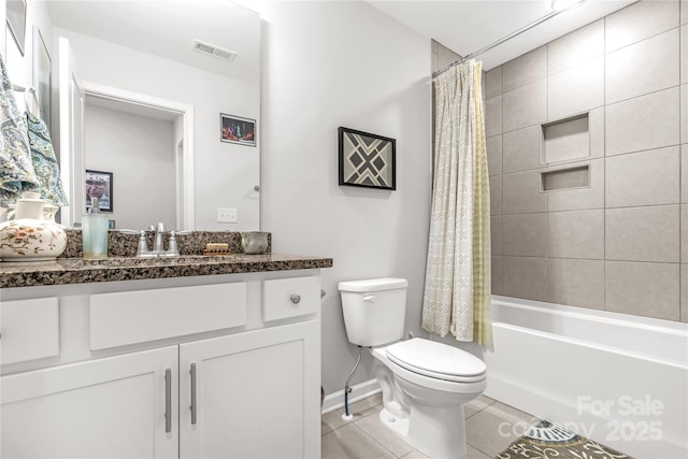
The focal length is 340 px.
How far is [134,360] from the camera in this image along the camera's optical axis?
0.87 m

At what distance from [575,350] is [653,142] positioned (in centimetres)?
136

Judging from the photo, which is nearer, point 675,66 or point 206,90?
point 206,90

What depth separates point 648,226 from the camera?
2039 millimetres

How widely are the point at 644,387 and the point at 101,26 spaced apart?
2758 millimetres

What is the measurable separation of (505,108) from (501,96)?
0.39 feet

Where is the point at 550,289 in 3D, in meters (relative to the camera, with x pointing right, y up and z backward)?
(1.53, -0.44, -2.50)

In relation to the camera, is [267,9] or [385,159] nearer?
[267,9]

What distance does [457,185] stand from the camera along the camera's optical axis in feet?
7.12

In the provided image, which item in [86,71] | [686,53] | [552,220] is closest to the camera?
[86,71]

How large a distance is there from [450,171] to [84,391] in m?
2.08

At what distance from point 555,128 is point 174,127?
8.42 feet

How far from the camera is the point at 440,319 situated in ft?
7.15

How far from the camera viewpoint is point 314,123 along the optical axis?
1.87 metres

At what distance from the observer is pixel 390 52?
2213mm

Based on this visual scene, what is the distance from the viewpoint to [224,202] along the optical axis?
161cm

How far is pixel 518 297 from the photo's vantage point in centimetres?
269

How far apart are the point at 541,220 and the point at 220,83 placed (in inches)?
93.5

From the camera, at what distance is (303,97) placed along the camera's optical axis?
6.04ft

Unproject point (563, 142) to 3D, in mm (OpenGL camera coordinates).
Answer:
(1600, 634, -2461)

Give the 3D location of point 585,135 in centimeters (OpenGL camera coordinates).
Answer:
(168, 65, -235)

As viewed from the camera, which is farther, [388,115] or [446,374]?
[388,115]

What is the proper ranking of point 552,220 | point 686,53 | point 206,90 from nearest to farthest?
point 206,90 → point 686,53 → point 552,220
